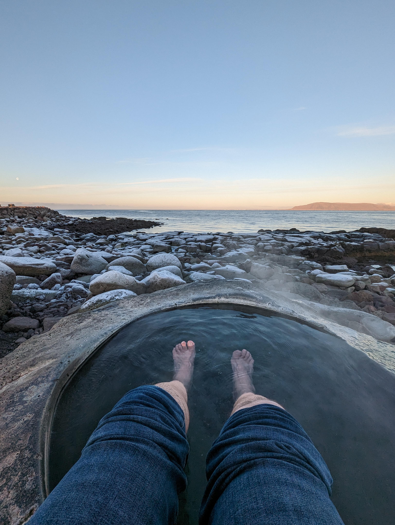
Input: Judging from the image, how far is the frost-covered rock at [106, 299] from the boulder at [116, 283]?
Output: Around 0.34 m.
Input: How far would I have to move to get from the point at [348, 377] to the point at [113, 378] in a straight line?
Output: The distance is about 1.12 m.
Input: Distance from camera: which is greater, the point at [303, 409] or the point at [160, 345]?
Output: The point at [160, 345], it's more distant.
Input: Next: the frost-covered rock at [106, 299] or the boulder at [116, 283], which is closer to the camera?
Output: Looks like the frost-covered rock.
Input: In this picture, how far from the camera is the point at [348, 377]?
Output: 1.36 m.
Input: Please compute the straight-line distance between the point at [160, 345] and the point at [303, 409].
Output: Somewhere around 0.78 m.
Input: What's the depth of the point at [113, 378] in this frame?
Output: Its depth is about 1.34 m.
